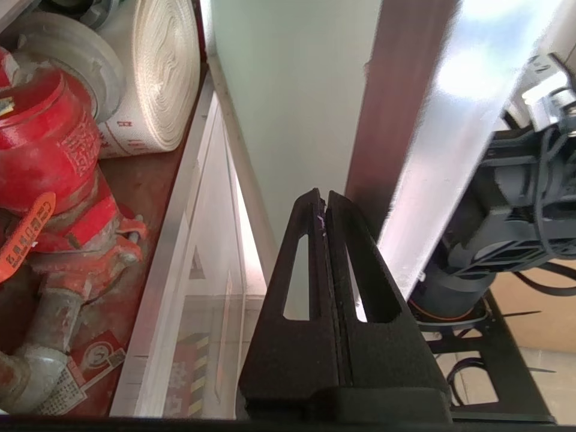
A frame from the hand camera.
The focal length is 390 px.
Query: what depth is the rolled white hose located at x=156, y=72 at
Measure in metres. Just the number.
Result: 0.525
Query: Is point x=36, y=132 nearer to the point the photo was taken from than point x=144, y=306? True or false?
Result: True
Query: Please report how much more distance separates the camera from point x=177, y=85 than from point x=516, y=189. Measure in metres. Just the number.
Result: 0.311
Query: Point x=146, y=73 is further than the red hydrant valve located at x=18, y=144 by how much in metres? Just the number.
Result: 0.212
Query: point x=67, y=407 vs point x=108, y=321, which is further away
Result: point x=108, y=321
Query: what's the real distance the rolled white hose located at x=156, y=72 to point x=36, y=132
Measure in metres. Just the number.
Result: 0.283
